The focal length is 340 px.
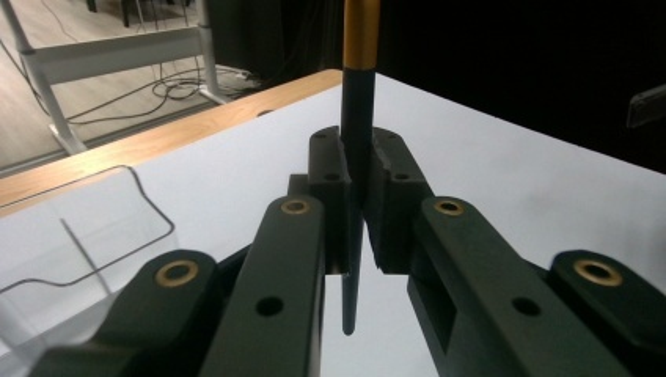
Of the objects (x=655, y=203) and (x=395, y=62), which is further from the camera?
(x=395, y=62)

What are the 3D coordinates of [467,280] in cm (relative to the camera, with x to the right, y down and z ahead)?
(2.3, 1.6, 5.8)

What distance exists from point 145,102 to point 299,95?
172.8cm

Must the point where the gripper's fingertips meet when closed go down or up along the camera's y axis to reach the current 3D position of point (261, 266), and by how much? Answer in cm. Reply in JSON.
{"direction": "down", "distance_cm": 1.8}

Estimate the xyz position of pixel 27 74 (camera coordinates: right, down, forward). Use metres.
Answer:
(-1.289, -0.482, 1.430)

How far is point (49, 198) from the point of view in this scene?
0.196 metres

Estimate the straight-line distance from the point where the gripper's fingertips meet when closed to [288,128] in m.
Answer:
0.383

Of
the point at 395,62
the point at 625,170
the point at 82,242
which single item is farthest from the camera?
the point at 395,62

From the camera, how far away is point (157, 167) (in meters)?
0.380

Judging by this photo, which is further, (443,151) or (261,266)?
(443,151)

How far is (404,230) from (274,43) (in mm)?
1994

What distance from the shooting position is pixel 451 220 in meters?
0.074

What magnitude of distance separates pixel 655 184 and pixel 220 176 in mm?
544

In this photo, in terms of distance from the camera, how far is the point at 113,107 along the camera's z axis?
1.888m

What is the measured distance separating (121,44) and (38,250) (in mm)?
1720

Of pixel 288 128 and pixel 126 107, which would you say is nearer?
pixel 288 128

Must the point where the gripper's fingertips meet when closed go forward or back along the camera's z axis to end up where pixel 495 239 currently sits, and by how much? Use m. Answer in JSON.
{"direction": "back", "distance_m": 0.040}

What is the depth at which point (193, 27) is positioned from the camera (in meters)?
1.805

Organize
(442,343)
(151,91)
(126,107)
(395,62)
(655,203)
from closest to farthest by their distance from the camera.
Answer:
1. (442,343)
2. (655,203)
3. (395,62)
4. (126,107)
5. (151,91)

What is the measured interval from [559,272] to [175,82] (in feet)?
8.178

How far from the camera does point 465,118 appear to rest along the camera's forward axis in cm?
54.9

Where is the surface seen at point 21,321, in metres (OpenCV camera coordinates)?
(-0.142, 0.061, 0.155)

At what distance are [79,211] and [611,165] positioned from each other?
0.604 metres

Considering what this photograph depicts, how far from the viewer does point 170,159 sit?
1.291 ft

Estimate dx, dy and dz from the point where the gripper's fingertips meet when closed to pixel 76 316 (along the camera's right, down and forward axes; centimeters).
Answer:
(-13.8, 7.1, 6.8)

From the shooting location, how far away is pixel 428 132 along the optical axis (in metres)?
0.500

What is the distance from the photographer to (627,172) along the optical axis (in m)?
0.459
